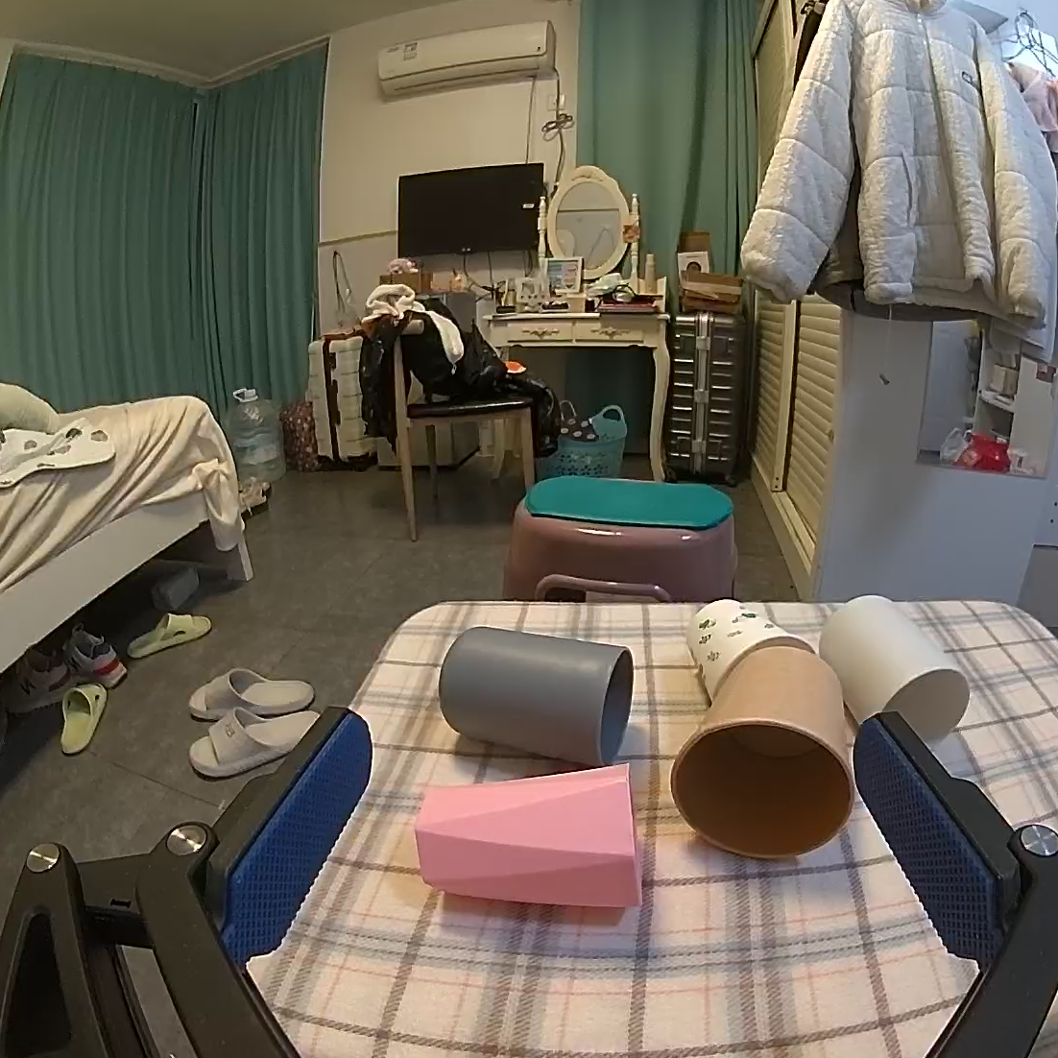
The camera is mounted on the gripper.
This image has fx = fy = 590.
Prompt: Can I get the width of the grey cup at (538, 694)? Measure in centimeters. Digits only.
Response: 7.0

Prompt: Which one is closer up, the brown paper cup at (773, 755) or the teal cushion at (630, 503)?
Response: brown paper cup

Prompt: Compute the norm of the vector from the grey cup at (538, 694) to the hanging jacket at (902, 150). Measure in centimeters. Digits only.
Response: 108.6

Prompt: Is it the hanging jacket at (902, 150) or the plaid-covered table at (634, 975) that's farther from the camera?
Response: hanging jacket

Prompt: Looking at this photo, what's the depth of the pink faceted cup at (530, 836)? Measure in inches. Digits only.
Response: 8.8

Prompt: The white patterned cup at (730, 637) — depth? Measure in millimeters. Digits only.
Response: 358

